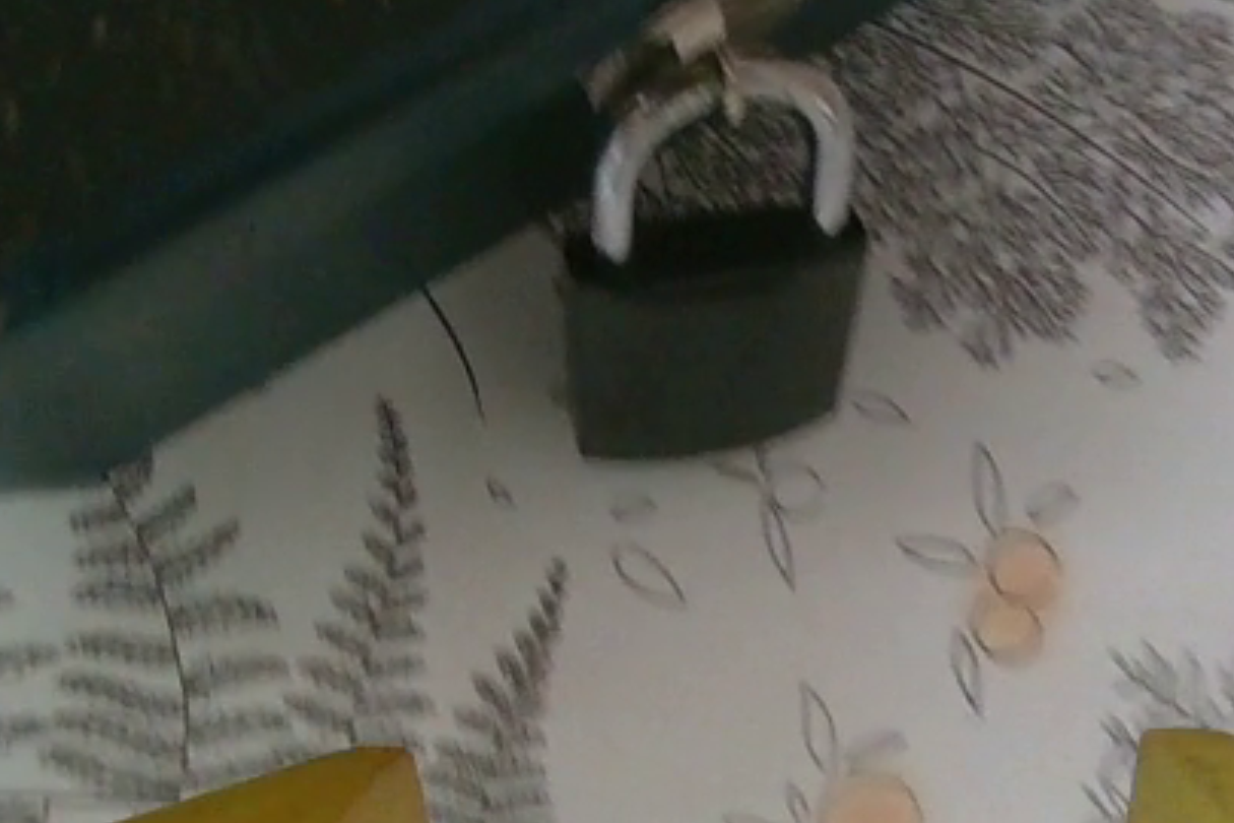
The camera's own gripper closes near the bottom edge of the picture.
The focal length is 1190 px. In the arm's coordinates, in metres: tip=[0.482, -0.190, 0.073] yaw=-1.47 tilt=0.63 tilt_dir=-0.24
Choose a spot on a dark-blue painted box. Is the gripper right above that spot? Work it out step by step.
Dark-blue painted box: pixel (230, 28)
Going straight down, the gripper lands at: (676, 706)
Gap right in the image ≈ -0.038 m
Gap up in the image ≈ 0.051 m
Image right, in the arm's axes = (cos(yaw), sin(yaw)) = (cos(-1.47), sin(-1.47)) = (0.101, -0.995)
Image up, in the arm's axes = (-sin(yaw), cos(yaw)) = (0.995, 0.101)
Move = gap right * image right + gap up * image up = -0.038 * (0.101, -0.995) + 0.051 * (0.995, 0.101) = (0.047, 0.043) m
Goal = tip + move = (0.482, -0.190) + (0.047, 0.043) = (0.529, -0.147) m
Length of the move = sqrt(0.047^2 + 0.043^2) = 0.064 m
Lined up (within 0.02 m)? 0.064 >= 0.02, so no
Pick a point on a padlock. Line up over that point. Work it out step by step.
Padlock: pixel (711, 327)
Going straight down, the gripper lands at: (676, 706)
Gap right in the image ≈ -0.001 m
Gap up in the image ≈ 0.042 m
Image right, in the arm's axes = (cos(yaw), sin(yaw)) = (cos(-1.47), sin(-1.47)) = (0.101, -0.995)
Image up, in the arm's axes = (-sin(yaw), cos(yaw)) = (0.995, 0.101)
Move = gap right * image right + gap up * image up = -0.001 * (0.101, -0.995) + 0.042 * (0.995, 0.101) = (0.042, 0.005) m
Goal = tip + move = (0.482, -0.190) + (0.042, 0.005) = (0.524, -0.185) m
Length of the move = sqrt(0.042^2 + 0.005^2) = 0.042 m
Lined up already (within 0.02 m)? 0.042 >= 0.02, so no
